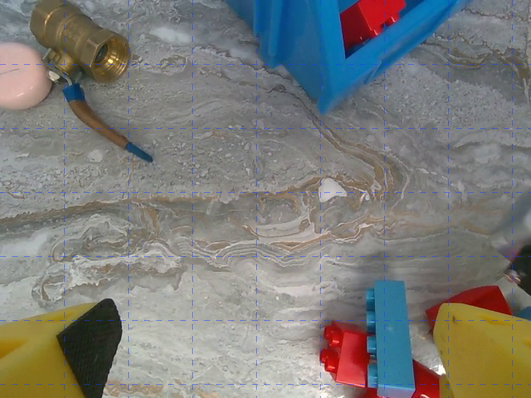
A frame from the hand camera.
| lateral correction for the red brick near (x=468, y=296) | Right. |
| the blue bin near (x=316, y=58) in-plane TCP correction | 1.0 inches right, 2.5 inches up. |
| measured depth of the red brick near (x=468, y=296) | 8.9 inches. |
